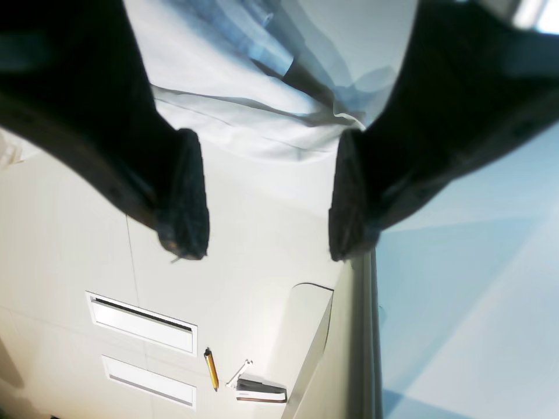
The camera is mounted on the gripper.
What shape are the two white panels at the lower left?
Long, thin rectangles
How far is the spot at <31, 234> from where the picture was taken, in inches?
20.1
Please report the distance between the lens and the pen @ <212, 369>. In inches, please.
23.3
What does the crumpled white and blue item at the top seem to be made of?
Soft fabric
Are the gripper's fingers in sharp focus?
No, the dark gripper fingers look blurry, especially toward the top of the photo.
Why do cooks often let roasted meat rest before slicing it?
Resting helps the meat hold on to more of its juices when it is cut.
